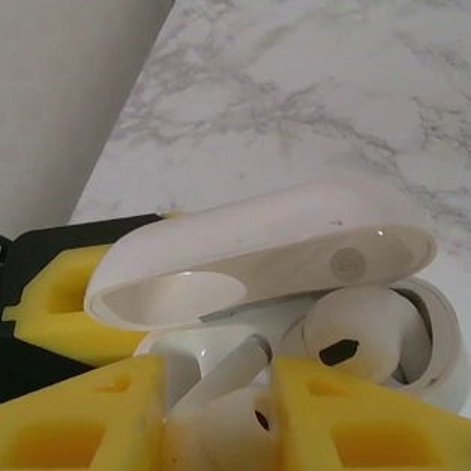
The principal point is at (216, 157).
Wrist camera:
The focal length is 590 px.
### Relative to the camera, where is the lid? Axes are x right, y down, z forward; units are meters.
(0.018, 0.011, 0.086)

### Please provide the camera-relative position of the earbud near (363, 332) as an (x, y, z) triple in meters, using the convention x right, y down, z forward.
(0.023, 0.027, 0.090)

